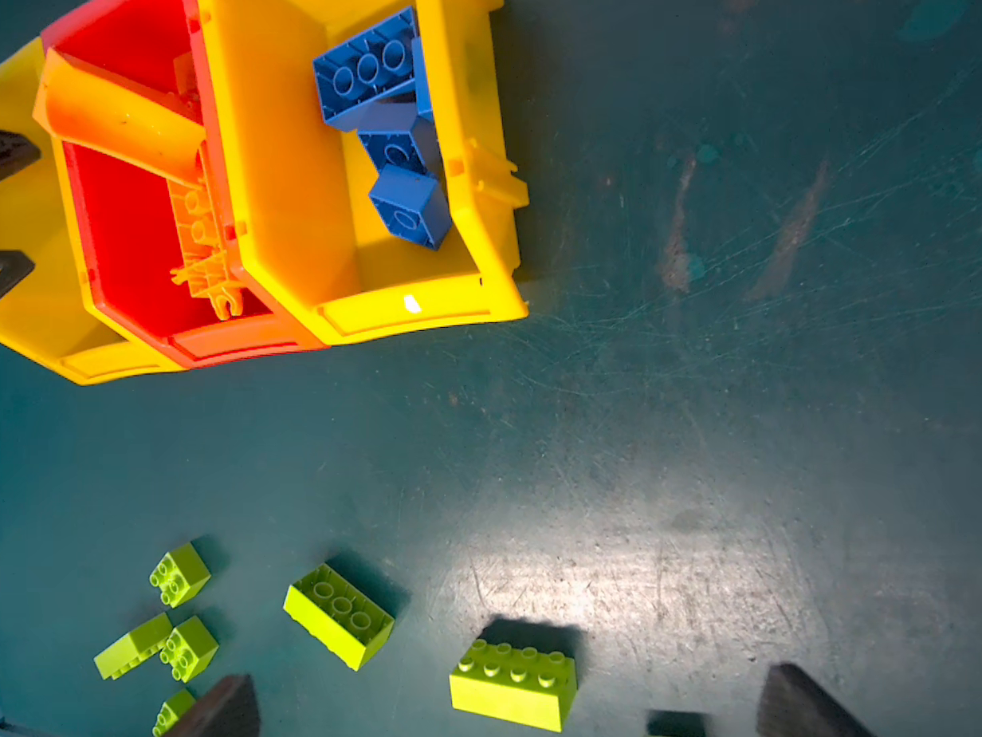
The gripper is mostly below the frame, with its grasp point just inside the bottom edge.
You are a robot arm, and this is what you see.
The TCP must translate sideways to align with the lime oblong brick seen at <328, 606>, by 10.0 cm to the left.
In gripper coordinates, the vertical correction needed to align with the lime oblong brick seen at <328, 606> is 18.2 cm down.
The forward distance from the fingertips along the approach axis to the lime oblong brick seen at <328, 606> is 19.1 cm.
